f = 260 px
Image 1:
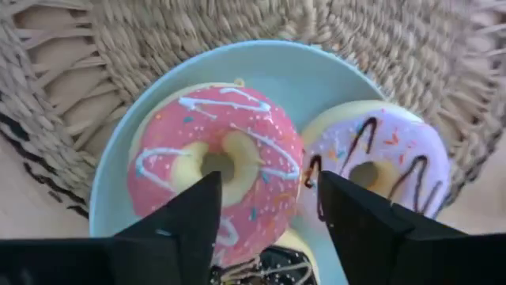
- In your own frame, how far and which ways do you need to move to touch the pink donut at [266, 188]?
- 0.4 cm to the left, 0.2 cm down and 0.1 cm forward.
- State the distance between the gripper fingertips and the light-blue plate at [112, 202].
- About 8.2 cm.
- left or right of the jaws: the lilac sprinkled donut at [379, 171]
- Right.
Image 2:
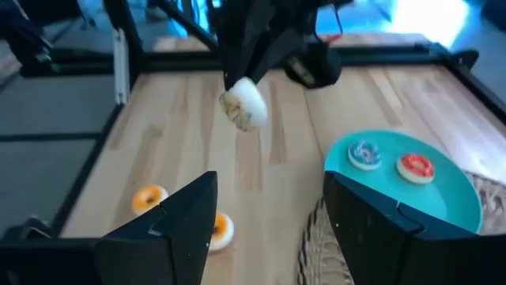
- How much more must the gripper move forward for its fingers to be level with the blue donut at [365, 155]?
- About 26.1 cm.
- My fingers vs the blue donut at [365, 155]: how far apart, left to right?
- 16.2 cm to the right.
